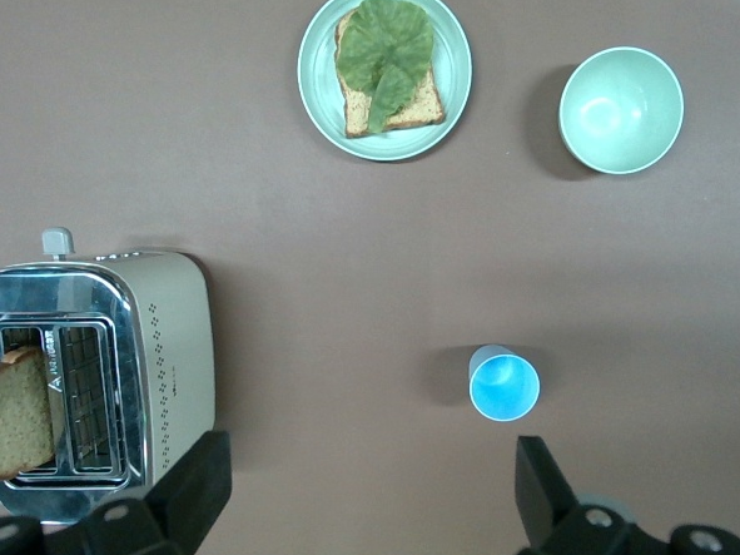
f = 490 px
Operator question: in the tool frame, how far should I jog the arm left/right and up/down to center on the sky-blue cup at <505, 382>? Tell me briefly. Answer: It's 132 mm to the right and 101 mm down.
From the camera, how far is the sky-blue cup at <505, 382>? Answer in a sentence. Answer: From where the picture was taken, the sky-blue cup at <505, 382> is about 589 mm away.
